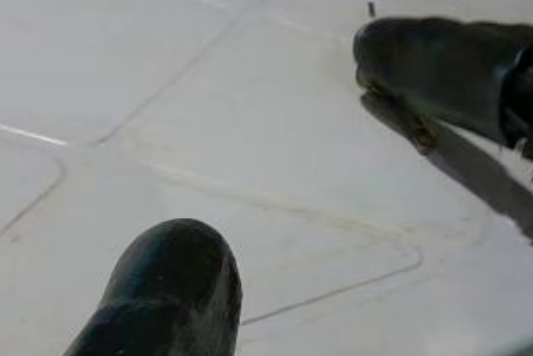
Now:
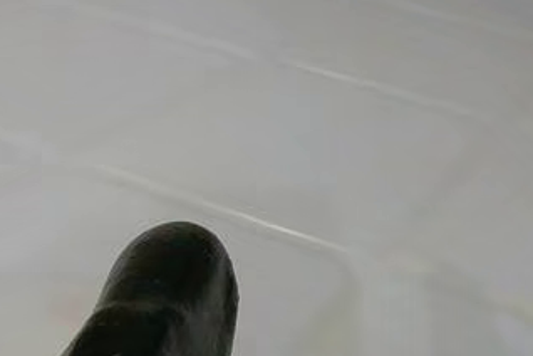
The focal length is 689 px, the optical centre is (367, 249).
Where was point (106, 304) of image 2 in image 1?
on the gripper
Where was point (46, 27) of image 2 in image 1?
out of view
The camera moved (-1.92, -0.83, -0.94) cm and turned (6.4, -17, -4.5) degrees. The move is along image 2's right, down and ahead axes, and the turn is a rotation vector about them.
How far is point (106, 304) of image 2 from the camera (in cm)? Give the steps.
Same point in image 1: it moves with the camera, so can't triangulate
Estimated depth ≈ 7.6 cm
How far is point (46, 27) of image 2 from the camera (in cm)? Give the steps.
Same point in image 1: out of view, so can't triangulate
Estimated depth ≈ 29.8 cm
